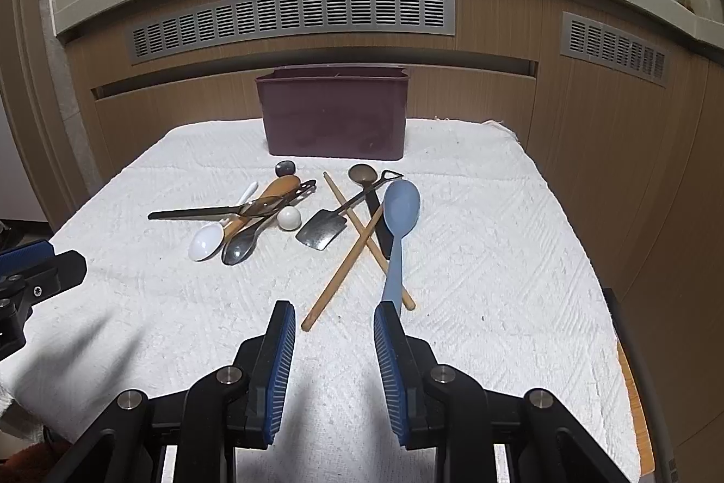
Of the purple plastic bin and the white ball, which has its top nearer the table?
The white ball.
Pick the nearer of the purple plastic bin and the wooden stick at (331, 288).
The wooden stick.
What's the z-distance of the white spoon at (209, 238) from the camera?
286 millimetres.
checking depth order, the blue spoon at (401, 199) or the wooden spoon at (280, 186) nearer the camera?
The blue spoon.
